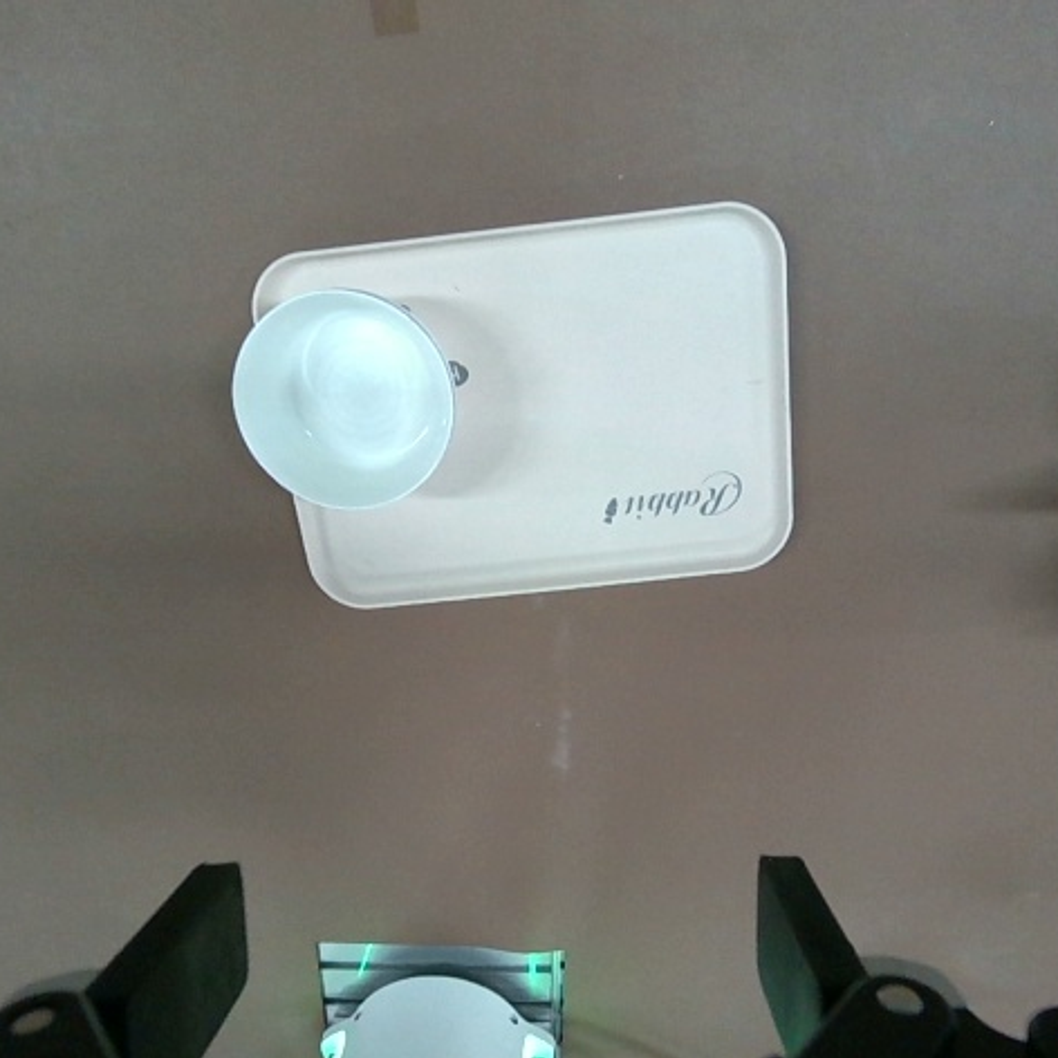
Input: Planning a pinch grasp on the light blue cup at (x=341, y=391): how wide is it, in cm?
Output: 11.8 centimetres
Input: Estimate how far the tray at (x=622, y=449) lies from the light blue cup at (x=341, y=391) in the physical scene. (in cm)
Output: 17.1 centimetres
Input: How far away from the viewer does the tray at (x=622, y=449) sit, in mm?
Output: 536 millimetres
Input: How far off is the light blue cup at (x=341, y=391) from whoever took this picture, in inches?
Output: 20.0 inches
